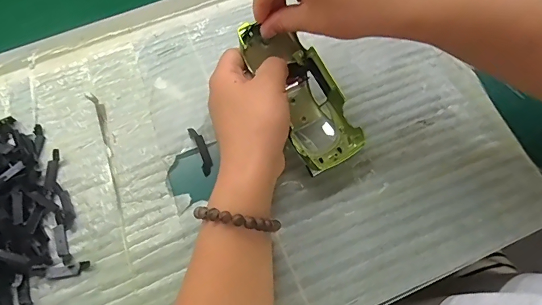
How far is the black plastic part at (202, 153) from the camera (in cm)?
33.0
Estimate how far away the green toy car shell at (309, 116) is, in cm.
32.6
